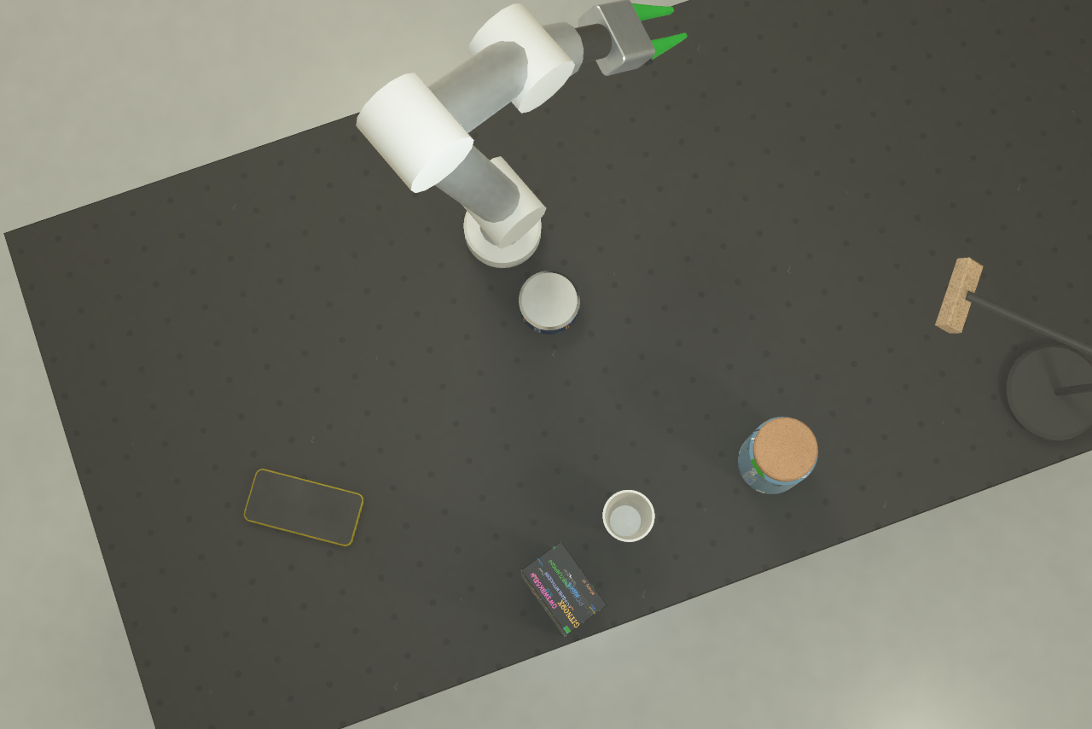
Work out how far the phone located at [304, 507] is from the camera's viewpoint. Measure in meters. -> It's 2.05 m away.
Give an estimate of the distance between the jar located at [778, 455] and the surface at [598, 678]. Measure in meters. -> Roughly 0.98 m.
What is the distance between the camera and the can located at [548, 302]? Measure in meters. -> Somewhere near 2.08 m.
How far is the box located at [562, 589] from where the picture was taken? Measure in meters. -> Maybe 1.87 m.
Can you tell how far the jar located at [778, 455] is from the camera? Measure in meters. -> That's 1.94 m.
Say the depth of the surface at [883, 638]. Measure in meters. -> About 2.80 m from the camera.
